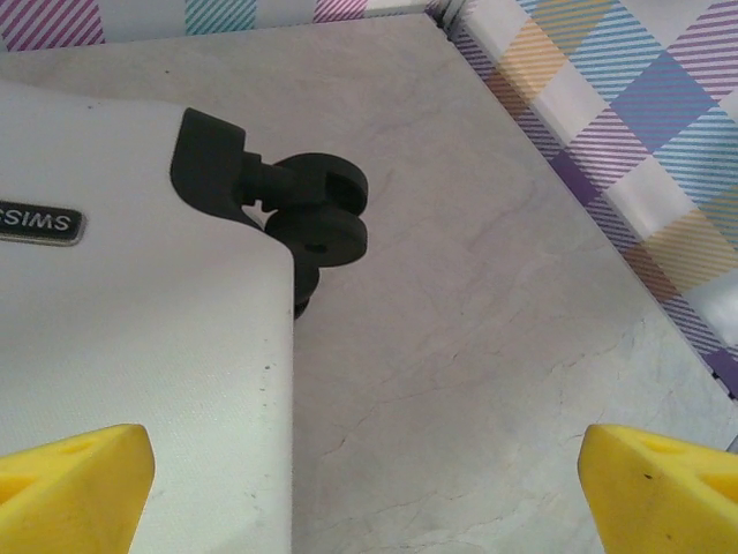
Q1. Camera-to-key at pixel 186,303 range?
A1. No key visible.

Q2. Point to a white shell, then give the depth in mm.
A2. 140,347, 148 millimeters

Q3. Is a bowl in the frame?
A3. No.

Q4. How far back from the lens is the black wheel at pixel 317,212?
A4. 204 millimeters.

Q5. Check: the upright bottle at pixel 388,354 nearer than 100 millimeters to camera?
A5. Upright bottle not found.

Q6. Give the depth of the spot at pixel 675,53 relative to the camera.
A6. 531 millimeters.

